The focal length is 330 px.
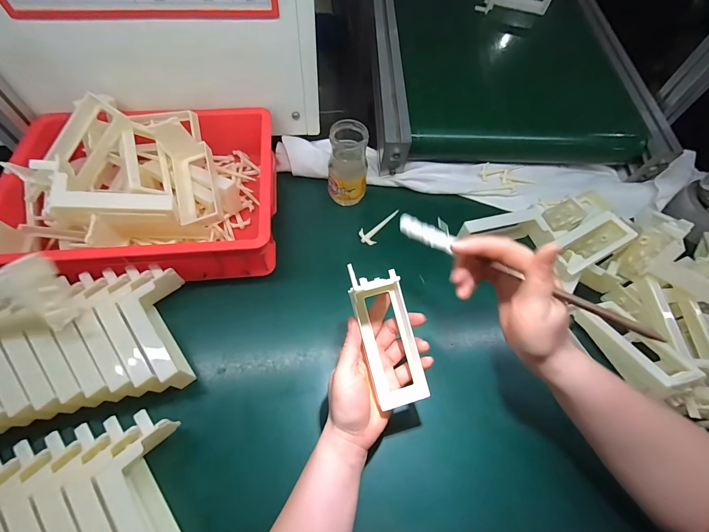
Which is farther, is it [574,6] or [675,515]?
[574,6]

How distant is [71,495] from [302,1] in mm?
585

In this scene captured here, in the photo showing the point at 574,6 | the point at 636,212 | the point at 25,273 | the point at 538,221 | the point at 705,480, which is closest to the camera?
the point at 705,480

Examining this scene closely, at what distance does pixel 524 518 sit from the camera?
13.08 inches

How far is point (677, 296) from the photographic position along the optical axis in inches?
16.19

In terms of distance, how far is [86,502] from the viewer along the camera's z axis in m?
0.289

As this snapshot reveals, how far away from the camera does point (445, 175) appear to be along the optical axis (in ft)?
1.798

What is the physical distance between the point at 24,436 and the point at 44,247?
0.876ft

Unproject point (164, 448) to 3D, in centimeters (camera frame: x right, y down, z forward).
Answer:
(-20.6, 19.8, 35.5)

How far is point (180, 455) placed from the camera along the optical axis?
356 mm

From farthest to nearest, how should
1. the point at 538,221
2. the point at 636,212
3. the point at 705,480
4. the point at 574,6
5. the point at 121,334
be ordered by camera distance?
the point at 574,6
the point at 636,212
the point at 538,221
the point at 121,334
the point at 705,480

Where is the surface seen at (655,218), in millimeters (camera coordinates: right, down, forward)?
(458, -72, 496)

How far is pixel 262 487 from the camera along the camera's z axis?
1.149 feet

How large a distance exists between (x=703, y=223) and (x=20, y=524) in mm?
897

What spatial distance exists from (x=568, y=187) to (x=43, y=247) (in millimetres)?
819

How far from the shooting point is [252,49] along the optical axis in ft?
1.646

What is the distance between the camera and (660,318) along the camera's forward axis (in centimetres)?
39.6

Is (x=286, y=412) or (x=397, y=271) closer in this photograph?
(x=286, y=412)

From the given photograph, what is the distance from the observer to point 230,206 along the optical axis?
1.619 ft

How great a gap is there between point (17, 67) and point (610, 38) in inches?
38.72

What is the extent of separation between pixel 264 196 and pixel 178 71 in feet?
0.781

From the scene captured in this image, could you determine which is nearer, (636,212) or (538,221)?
(538,221)

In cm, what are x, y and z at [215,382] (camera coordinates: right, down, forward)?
(-16.7, 13.9, 39.0)
